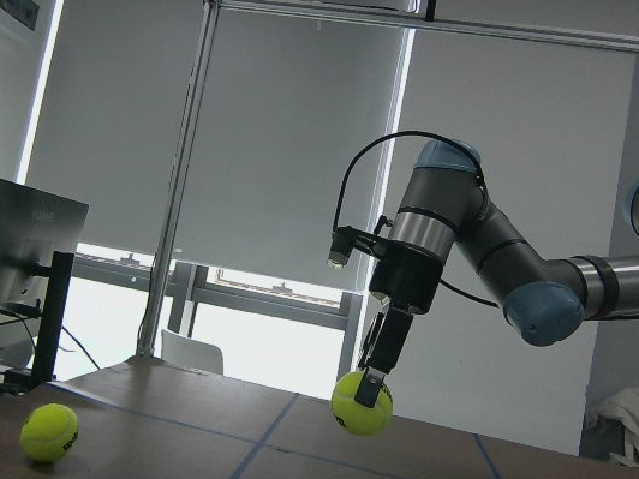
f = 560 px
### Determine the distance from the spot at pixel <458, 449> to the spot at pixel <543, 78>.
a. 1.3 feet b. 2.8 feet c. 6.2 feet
c. 6.2 feet

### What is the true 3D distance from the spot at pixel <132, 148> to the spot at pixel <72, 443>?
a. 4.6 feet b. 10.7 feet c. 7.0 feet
c. 7.0 feet

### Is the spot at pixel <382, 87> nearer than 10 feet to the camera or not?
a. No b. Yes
b. Yes

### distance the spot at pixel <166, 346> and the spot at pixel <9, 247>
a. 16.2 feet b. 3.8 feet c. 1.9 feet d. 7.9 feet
b. 3.8 feet

